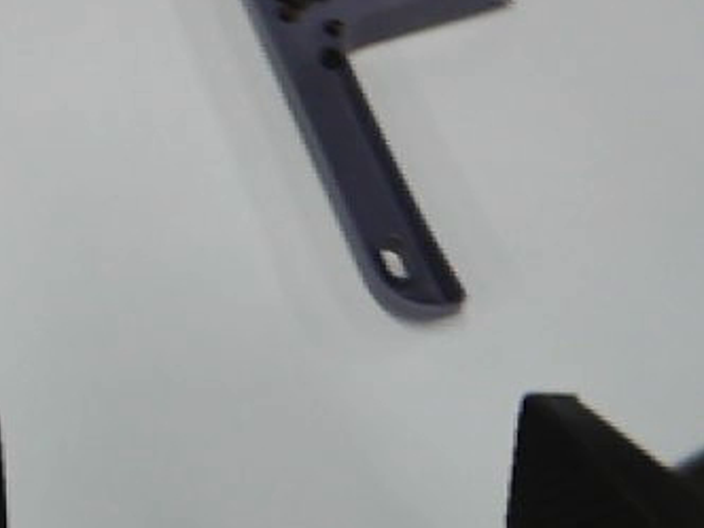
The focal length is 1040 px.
What distance separates the surface at x=401, y=501 from the surface at x=685, y=196? Answer in a sentence.
=> The surface at x=685, y=196 lies at a distance from the surface at x=401, y=501 of about 6.6 inches.
What distance separates the surface at x=535, y=113 from the surface at x=43, y=454? Answer in a sentence.
=> The surface at x=43, y=454 lies at a distance from the surface at x=535, y=113 of about 9.4 inches.
What distance separates the surface at x=671, y=5 from the surface at x=414, y=314? Answer in a sentence.
=> The surface at x=414, y=314 lies at a distance from the surface at x=671, y=5 of about 7.8 inches.
Estimate the camera's range to the surface at x=671, y=5. Answer in a sentence.
=> From the look of it, the surface at x=671, y=5 is 18.7 inches from the camera.
How far away from the viewer does the surface at x=96, y=363 sit? Answer in a sentence.
=> In camera coordinates, the surface at x=96, y=363 has a depth of 15.0 inches.
Depth reading at the surface at x=535, y=113? Answer in a sentence.
=> The surface at x=535, y=113 has a depth from the camera of 17.4 inches.
What distance is the surface at x=685, y=196 from the camera at? Answer in a sentence.
=> Seen from the camera, the surface at x=685, y=196 lies at a depth of 16.6 inches.
